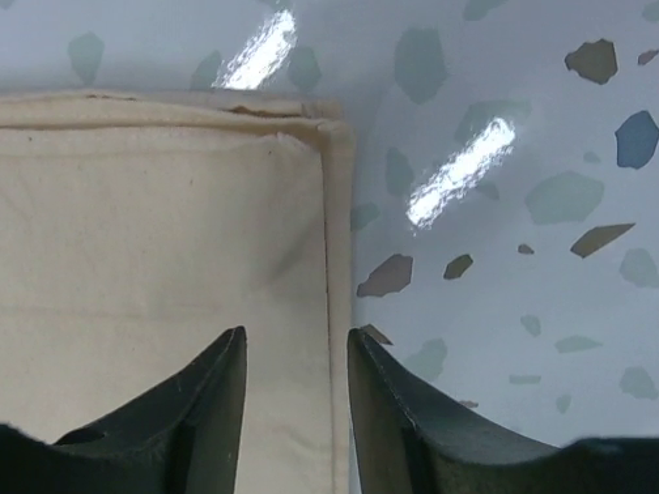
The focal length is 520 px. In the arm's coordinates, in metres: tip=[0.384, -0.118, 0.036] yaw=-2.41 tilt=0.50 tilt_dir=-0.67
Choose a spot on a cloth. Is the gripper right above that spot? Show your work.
Cloth: at (68, 242)
Going straight down, the gripper lands at: (303, 305)
Error right in the image ≈ -0.078 m
Error up in the image ≈ 0.020 m
Image right, in the arm's axes = (cos(yaw), sin(yaw)) = (cos(-2.41), sin(-2.41)) = (-0.744, -0.668)
Image up, in the arm's axes = (-sin(yaw), cos(yaw)) = (0.668, -0.744)
Move = error right × image right + error up × image up = -0.078 × (-0.744, -0.668) + 0.020 × (0.668, -0.744) = (0.071, 0.037) m
New position = tip + move = (0.384, -0.118) + (0.071, 0.037) = (0.455, -0.081) m
Distance to move = √(0.071² + 0.037²) = 0.080 m
Lined up (within 0.02 m)? 0.080 ≥ 0.02, so no
